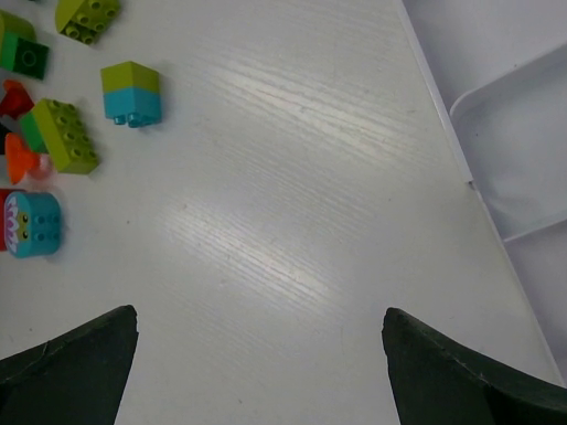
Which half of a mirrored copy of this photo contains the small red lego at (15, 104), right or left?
right
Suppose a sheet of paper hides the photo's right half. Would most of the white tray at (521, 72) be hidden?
yes
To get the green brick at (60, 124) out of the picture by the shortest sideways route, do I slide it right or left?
left
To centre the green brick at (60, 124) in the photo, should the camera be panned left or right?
left
